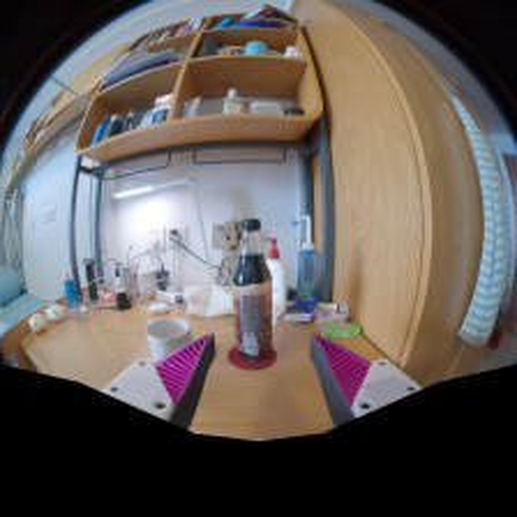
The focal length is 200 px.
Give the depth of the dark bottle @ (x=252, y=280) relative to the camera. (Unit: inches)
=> about 11.9 in
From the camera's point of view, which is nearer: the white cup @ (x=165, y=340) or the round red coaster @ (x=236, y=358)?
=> the white cup
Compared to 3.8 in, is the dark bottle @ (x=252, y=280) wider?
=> no
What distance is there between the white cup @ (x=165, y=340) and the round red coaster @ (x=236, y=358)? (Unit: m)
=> about 0.133 m
